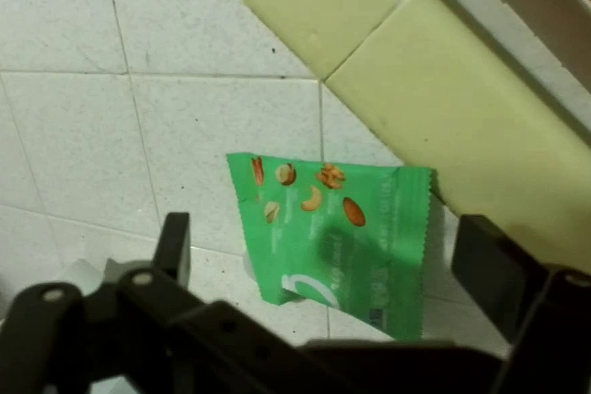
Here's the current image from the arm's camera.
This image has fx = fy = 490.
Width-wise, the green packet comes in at 2.7 inches.
